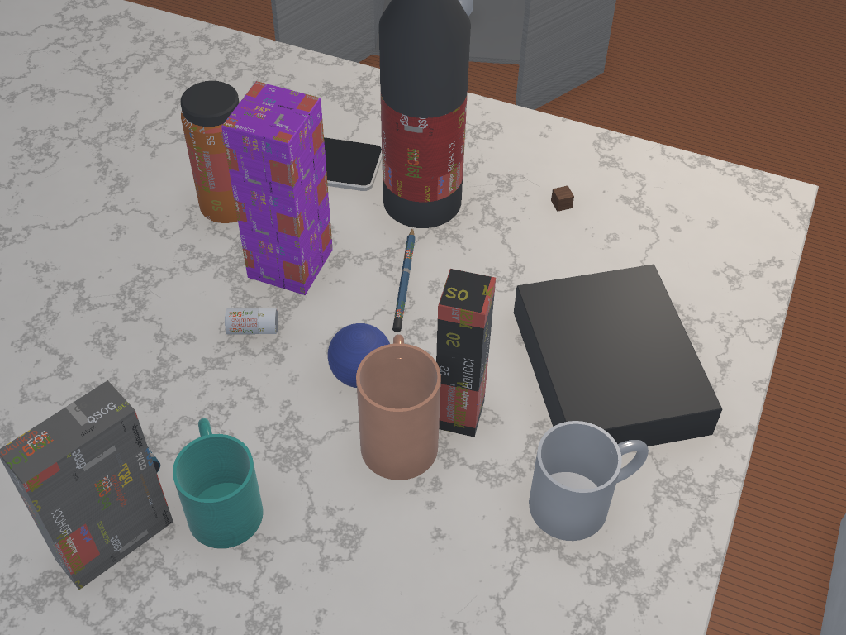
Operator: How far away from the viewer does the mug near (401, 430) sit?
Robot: Approx. 918mm
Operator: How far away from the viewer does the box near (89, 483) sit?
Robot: Approx. 831mm
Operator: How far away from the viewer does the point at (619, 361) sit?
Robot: Approx. 1014mm
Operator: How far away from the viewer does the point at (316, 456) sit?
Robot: Approx. 996mm
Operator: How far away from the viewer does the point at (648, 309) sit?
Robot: Approx. 1055mm
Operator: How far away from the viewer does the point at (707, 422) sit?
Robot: Approx. 994mm
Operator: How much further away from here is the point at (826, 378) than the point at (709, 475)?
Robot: Approx. 875mm
